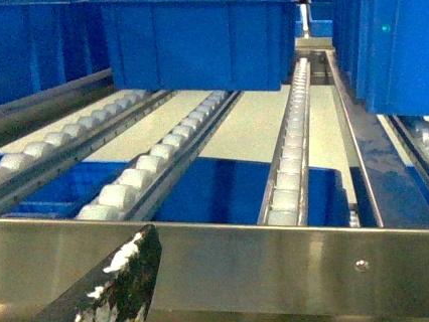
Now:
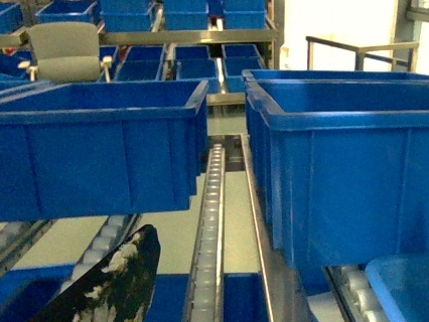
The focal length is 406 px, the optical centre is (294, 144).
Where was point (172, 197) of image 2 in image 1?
[266, 78]
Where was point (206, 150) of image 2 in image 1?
[293, 62]
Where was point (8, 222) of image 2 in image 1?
[135, 90]
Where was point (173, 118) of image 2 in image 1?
[271, 1]
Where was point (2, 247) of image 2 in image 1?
[132, 103]
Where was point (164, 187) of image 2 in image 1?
[260, 68]
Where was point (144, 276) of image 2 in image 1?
on the gripper
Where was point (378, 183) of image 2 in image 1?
out of view
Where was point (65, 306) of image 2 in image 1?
on the gripper
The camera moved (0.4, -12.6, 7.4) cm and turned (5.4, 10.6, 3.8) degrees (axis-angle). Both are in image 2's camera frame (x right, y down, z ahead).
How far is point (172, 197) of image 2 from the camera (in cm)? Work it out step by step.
In image 1: (266, 78)
Lens distortion: small
Without the rotation = (266, 78) rotated by (-5.4, -10.6, -3.8) degrees = (186, 120)
Shift in y = 120 - 197 = -77 px
Pixels from centre = 120 - 144 = -24 px
Depth = (focal length × move down - pixels from centre × move ahead) / shift = (406 × (-12.6) - (-24) × 7.4) / (-77) = (-5115.6 - (-177.6)) / (-77) = -4938 / (-77) = 64.1 cm
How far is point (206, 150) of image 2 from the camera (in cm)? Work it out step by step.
In image 1: (293, 62)
Lens distortion: small
Without the rotation = (293, 62) rotated by (-5.4, -10.6, -3.8) degrees = (213, 103)
Shift in y = 103 - 150 = -47 px
Pixels from centre = 103 - 144 = -41 px
Depth = (focal length × move down - pixels from centre × move ahead) / shift = (406 × (-12.6) - (-41) × 7.4) / (-47) = (-5115.6 - (-303.4)) / (-47) = -4812.2 / (-47) = 102.4 cm
